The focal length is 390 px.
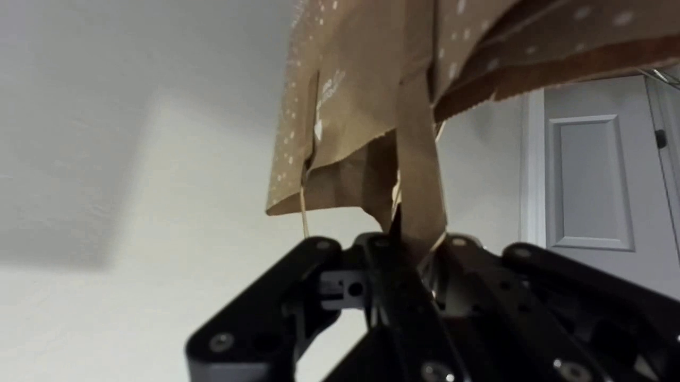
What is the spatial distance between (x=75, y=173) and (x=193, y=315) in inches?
7.38

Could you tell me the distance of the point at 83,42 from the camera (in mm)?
437

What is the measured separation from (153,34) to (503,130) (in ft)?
2.06

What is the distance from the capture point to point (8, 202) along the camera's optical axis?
36.1cm

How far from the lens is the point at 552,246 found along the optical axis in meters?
1.44

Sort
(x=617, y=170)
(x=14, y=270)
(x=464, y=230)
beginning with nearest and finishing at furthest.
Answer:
(x=14, y=270) → (x=464, y=230) → (x=617, y=170)

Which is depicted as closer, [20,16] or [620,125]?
[20,16]

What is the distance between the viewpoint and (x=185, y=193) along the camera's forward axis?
1.428ft

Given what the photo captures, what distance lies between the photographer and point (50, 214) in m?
0.37

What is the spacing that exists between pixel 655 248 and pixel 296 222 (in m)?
1.31

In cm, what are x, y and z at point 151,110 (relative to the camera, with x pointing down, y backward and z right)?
(-9.4, -44.7, -21.9)

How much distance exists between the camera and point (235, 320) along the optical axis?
3.61 inches

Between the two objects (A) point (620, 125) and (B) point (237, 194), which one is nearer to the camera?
(B) point (237, 194)

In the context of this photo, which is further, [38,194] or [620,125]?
[620,125]

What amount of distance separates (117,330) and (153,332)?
31mm

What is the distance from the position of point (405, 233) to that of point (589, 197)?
1607 millimetres

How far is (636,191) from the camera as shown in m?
1.36

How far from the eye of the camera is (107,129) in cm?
41.9

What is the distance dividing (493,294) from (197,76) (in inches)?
18.90

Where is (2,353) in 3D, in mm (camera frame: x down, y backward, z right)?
(137, -330, -288)

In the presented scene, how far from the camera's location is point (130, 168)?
418 mm

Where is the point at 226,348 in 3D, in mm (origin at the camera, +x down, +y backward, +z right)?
(34, -83, -25)

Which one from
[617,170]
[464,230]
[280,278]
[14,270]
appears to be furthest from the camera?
[617,170]
